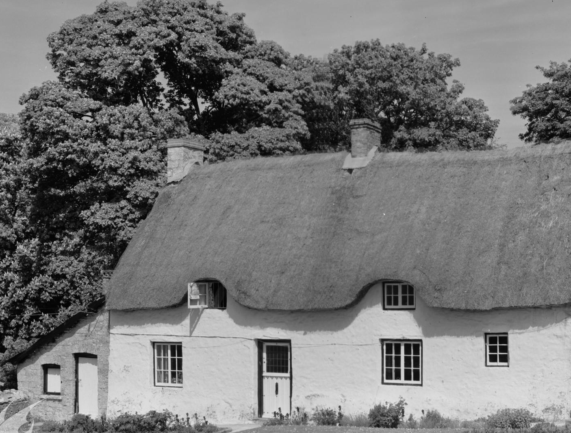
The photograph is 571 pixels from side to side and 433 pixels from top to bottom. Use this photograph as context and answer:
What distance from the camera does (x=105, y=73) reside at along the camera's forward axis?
26713 mm

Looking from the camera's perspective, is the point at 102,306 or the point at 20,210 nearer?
the point at 102,306

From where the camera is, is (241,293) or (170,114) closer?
(241,293)

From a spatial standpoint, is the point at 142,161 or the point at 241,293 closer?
the point at 241,293

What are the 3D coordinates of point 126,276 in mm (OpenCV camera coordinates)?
(-4351, 1633, 22155)

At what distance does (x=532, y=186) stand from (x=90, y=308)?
13.0 m

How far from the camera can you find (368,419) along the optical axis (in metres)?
17.7

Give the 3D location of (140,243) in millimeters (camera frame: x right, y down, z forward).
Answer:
(-4075, 754, 22797)

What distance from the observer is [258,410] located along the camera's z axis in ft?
66.0

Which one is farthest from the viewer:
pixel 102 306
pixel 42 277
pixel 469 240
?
pixel 42 277

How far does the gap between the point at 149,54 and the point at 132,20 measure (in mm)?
1729

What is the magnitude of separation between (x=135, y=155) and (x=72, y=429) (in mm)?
9204

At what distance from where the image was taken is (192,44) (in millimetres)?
27965

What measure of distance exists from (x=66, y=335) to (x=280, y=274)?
7.46 m

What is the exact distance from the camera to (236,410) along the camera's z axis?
20238mm

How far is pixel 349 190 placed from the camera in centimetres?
2117

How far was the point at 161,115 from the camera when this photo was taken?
27.2 meters

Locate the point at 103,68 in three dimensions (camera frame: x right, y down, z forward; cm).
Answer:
(-599, -485, 2696)

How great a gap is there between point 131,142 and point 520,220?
507 inches

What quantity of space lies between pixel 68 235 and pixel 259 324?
9657mm

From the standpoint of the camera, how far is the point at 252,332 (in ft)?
66.6

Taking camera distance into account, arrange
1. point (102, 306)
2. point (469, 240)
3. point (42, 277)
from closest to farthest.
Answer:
point (469, 240) → point (102, 306) → point (42, 277)

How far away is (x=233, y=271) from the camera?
20246 millimetres
